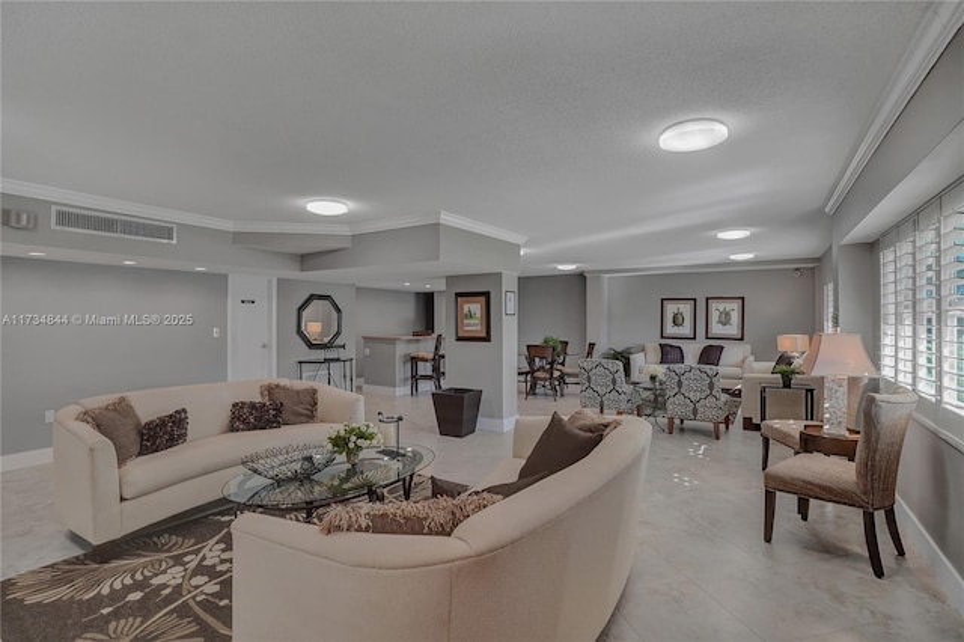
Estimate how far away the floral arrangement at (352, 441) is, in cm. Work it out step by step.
Edges: (336, 455), (369, 423)
Actual size ~ 30.4 cm
Apparent size = sqrt((369 - 336)**2 + (455 - 423)**2) = 46 px
Focal length ~ 460 px
Distance = focal length * actual size / apparent size = 460 * 30.4 / 46 = 304.0 cm
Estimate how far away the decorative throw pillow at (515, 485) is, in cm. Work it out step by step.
Edges: (475, 494), (549, 475)
Actual size ~ 30.5 cm
Apparent size = sqrt((549 - 475)**2 + (494 - 475)**2) = 76 px
Distance = focal length * actual size / apparent size = 460 * 30.5 / 76 = 184.6 cm
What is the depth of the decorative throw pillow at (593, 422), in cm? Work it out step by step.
Edges: (569, 416), (616, 428)
Actual size ~ 27.5 cm
Apparent size = sqrt((616 - 569)**2 + (428 - 416)**2) = 49 px
Distance = focal length * actual size / apparent size = 460 * 27.5 / 49 = 258.2 cm
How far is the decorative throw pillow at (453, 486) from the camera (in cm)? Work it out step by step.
Edges: (430, 478), (470, 488)
Actual size ~ 22.5 cm
Apparent size = sqrt((470 - 430)**2 + (488 - 478)**2) = 41 px
Distance = focal length * actual size / apparent size = 460 * 22.5 / 41 = 252.4 cm
